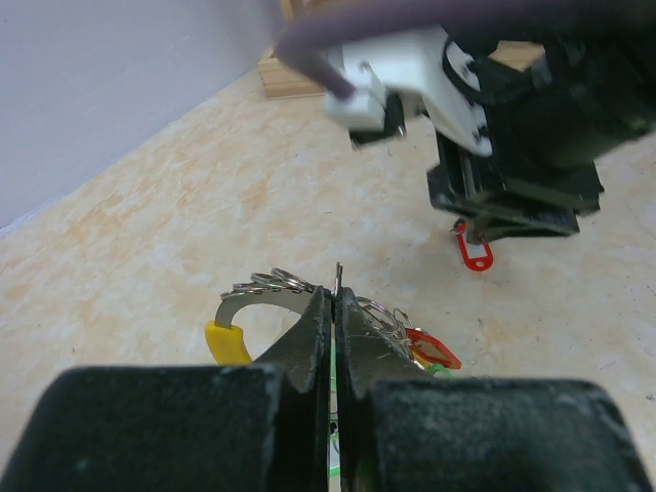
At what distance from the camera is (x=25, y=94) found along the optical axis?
0.456 m

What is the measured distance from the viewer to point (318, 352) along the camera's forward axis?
0.293 feet

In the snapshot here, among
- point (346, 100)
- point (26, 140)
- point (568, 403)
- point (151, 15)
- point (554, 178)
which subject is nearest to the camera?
point (568, 403)

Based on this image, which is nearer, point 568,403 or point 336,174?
point 568,403

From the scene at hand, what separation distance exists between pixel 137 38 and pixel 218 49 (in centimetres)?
12.4

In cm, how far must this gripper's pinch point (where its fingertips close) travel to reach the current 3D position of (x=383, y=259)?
19.3

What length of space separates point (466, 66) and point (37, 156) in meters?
0.524

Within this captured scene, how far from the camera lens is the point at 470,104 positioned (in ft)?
0.598

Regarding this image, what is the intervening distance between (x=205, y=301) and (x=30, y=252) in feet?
0.860

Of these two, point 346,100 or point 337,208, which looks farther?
point 337,208

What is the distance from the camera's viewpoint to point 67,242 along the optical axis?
45.4 cm

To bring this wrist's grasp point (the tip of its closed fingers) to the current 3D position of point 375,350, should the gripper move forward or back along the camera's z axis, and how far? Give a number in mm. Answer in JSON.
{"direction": "back", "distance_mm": 58}

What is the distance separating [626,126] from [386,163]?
0.893 feet

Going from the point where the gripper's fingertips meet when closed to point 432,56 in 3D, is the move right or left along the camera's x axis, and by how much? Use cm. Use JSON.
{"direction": "right", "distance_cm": 4.0}

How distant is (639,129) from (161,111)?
1.915 ft

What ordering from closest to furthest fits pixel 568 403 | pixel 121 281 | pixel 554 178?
pixel 568 403 → pixel 554 178 → pixel 121 281

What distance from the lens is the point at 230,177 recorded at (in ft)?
1.529

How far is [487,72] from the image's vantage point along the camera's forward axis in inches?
7.73

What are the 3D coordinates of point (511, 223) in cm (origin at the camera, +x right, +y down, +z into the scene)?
(11.0, -1.4, 24.6)

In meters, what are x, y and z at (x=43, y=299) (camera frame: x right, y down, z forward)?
(-0.292, 0.054, 0.399)

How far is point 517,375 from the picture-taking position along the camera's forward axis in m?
0.253

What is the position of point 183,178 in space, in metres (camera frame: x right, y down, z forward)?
(-0.182, -0.083, 0.486)

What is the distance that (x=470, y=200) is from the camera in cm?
18.6

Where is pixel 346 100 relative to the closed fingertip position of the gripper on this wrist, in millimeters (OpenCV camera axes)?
(4, -76, 5)

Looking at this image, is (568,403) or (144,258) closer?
(568,403)

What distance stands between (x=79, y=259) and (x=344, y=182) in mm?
297

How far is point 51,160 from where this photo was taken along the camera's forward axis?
1.648ft
